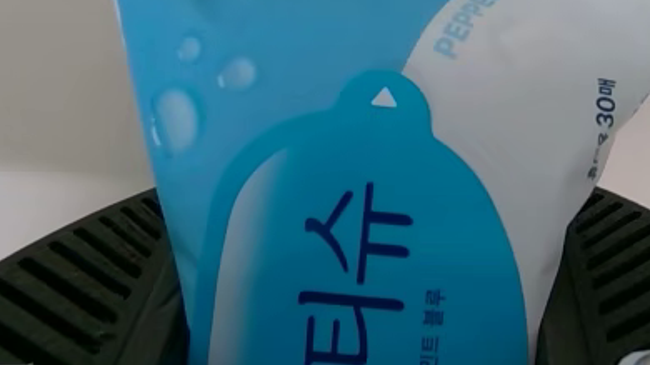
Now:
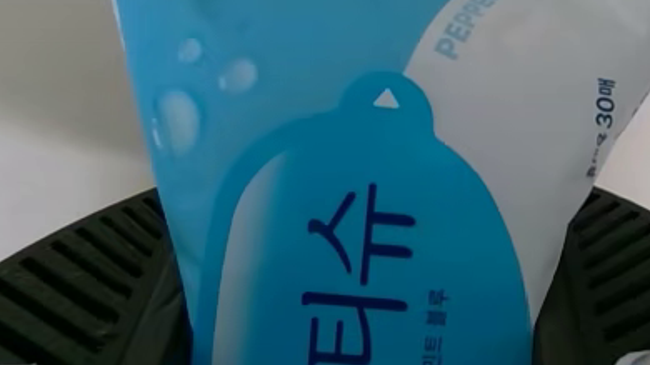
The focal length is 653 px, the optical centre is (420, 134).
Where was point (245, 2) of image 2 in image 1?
moved
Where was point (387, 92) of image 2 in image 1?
moved
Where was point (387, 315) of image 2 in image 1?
moved
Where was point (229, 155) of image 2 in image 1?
moved
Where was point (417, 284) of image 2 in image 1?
moved
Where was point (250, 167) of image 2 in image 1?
moved
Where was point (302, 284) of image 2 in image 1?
moved
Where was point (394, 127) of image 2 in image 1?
moved
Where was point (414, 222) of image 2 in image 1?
moved
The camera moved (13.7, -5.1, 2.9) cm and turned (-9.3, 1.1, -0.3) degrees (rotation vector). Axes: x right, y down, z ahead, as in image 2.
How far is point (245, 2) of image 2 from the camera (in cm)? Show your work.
Match in image 1: it moved, so can't triangulate
Depth: about 8.4 cm
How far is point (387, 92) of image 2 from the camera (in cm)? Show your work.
Match in image 1: it moved, so can't triangulate
Depth: about 8.5 cm
